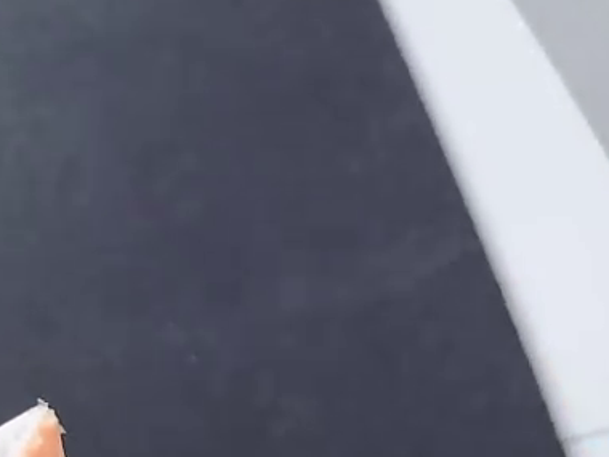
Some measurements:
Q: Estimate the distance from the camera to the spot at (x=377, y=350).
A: I'd say 496 mm.
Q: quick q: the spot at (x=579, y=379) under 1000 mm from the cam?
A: yep
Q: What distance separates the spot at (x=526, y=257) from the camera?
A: Roughly 555 mm from the viewpoint.
